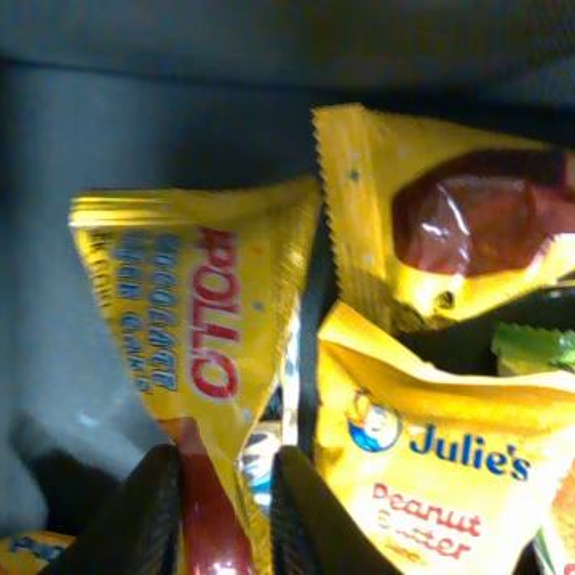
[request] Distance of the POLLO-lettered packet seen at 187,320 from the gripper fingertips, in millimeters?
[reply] approx. 28 mm
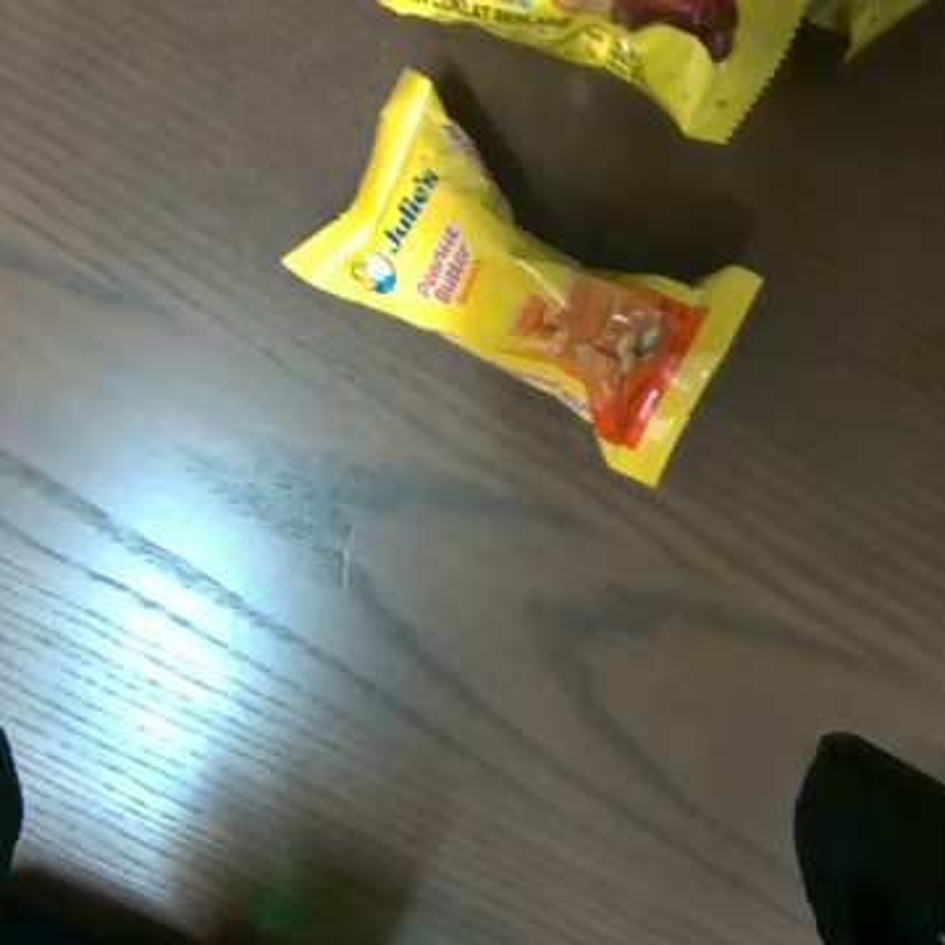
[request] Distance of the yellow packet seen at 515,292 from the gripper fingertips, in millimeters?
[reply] approx. 152 mm
